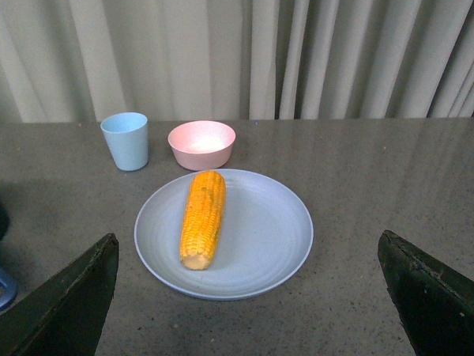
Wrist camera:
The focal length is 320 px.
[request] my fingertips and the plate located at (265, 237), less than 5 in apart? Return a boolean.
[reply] false
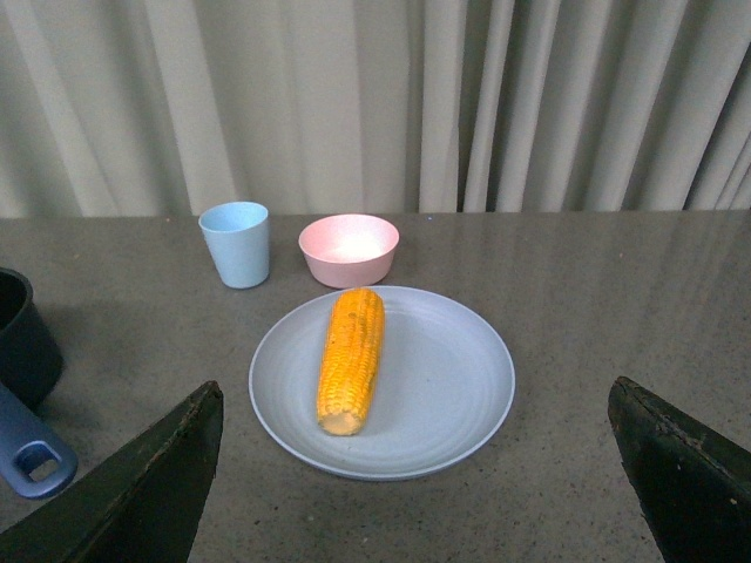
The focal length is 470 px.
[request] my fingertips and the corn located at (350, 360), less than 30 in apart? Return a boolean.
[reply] true
